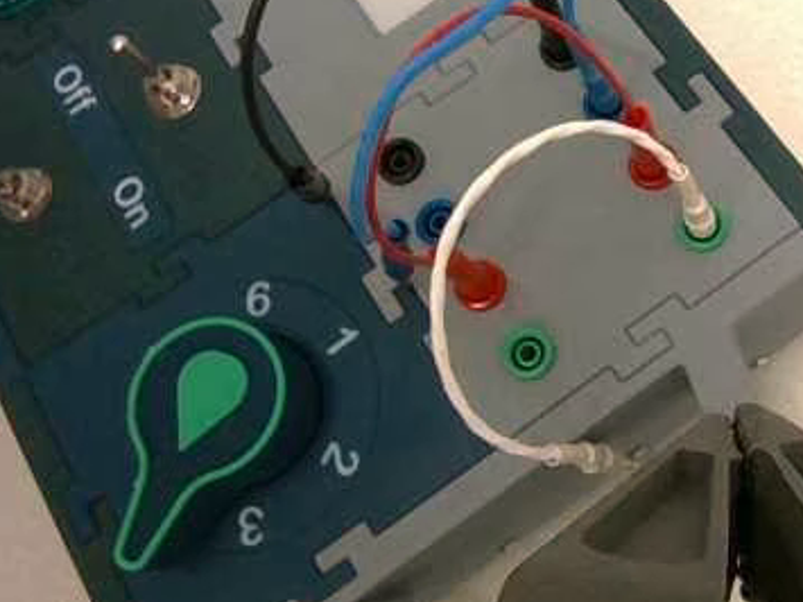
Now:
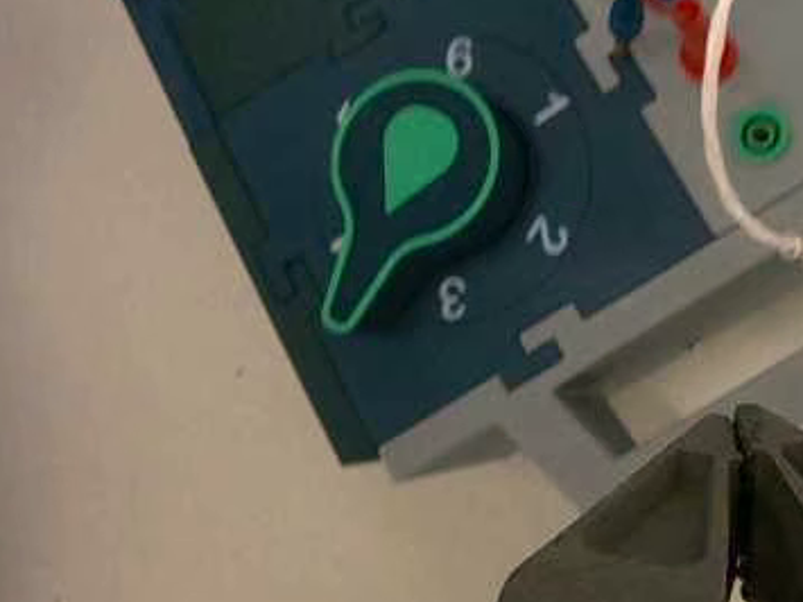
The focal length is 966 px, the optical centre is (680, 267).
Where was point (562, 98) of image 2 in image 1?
[351, 331]
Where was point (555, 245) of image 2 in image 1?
[347, 468]
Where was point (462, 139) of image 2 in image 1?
[251, 377]
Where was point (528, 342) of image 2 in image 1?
[323, 563]
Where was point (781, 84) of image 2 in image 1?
[546, 307]
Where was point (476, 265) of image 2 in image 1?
[272, 492]
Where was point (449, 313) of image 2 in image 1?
[248, 540]
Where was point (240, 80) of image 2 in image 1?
[51, 331]
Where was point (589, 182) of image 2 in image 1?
[377, 406]
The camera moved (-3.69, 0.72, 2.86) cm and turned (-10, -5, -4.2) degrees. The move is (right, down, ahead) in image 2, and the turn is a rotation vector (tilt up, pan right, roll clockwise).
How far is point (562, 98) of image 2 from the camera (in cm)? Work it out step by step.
Same point in image 1: (351, 331)
Lens distortion: small
Without the rotation = (351, 331) rotated by (10, 5, 4.2) degrees = (444, 142)
Disparity in x = 444 - 562 = -118 px
Pixels from centre = 444 - 680 = -236 px
Depth = (focal length * move right - pixels from centre * move ahead) / disparity = (966 * (-3.69) - (-236) * 2.86) / (-118) = (-3564.54 - (-674.96)) / (-118) = -2889.58 / (-118) = 24.5 cm
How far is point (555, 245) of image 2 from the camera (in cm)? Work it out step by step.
Same point in image 1: (347, 468)
Lens distortion: small
Without the rotation = (347, 468) rotated by (10, 5, 4.2) degrees = (437, 273)
Disparity in x = 437 - 555 = -118 px
Pixels from centre = 437 - 680 = -243 px
Depth = (focal length * move right - pixels from centre * move ahead) / disparity = (966 * (-3.69) - (-243) * 2.86) / (-118) = (-3564.54 - (-694.98)) / (-118) = -2869.56 / (-118) = 24.3 cm
